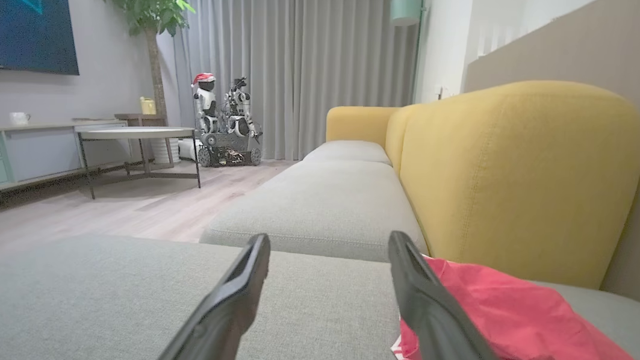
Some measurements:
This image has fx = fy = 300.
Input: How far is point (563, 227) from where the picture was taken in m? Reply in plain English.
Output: Roughly 0.51 m.
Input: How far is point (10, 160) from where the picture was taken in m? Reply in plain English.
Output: Roughly 1.83 m.
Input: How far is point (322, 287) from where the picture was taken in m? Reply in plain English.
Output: Roughly 0.38 m.
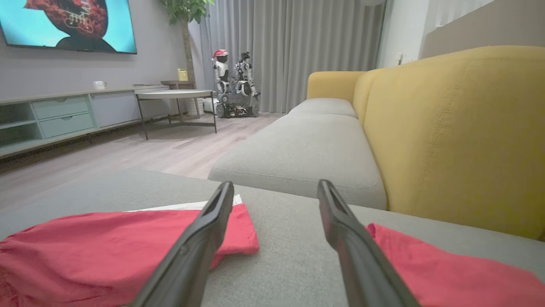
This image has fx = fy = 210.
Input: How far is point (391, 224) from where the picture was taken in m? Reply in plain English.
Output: Roughly 0.35 m.
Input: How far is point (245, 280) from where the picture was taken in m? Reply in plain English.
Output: Roughly 0.25 m.
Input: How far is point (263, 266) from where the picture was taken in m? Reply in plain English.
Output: Roughly 0.26 m.
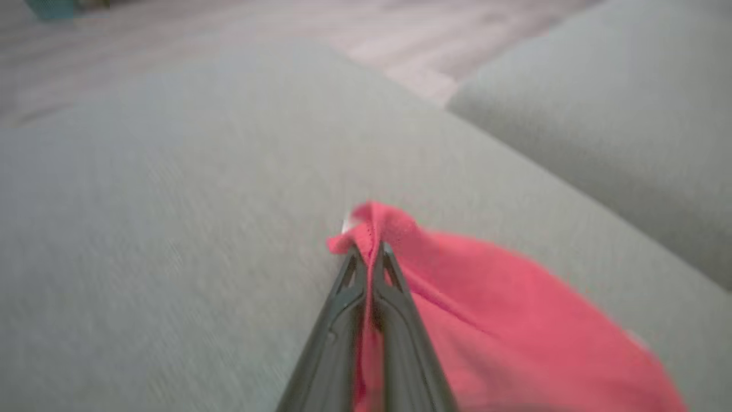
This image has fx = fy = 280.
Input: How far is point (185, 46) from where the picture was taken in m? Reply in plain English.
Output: Roughly 1.34 m.
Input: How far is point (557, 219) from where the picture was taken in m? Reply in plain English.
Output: Roughly 0.25 m.
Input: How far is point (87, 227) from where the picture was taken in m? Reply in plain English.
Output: Roughly 0.22 m.
